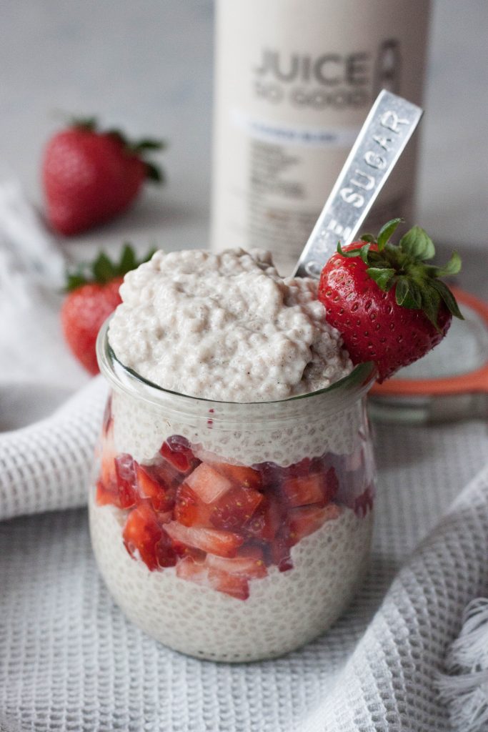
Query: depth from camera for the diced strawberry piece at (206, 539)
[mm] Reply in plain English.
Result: Somewhere near 426 millimetres.
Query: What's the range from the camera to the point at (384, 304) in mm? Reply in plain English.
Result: Looks like 413 millimetres.
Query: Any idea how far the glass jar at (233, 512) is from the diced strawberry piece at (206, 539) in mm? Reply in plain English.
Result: About 13 millimetres apart.
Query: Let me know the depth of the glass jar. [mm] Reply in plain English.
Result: Close to 421 millimetres.
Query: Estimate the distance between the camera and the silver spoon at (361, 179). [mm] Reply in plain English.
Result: About 443 millimetres from the camera.
